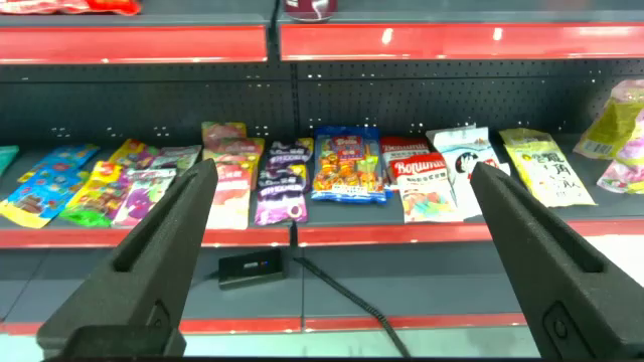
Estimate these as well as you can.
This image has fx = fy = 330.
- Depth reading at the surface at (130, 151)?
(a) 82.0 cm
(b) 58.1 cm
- a
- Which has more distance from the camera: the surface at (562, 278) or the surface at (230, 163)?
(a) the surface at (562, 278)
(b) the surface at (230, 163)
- b
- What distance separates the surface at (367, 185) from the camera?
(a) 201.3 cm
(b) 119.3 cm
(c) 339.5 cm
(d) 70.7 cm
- d
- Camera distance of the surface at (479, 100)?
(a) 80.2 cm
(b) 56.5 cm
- a
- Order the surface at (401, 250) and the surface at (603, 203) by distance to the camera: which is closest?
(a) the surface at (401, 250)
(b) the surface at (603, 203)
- b
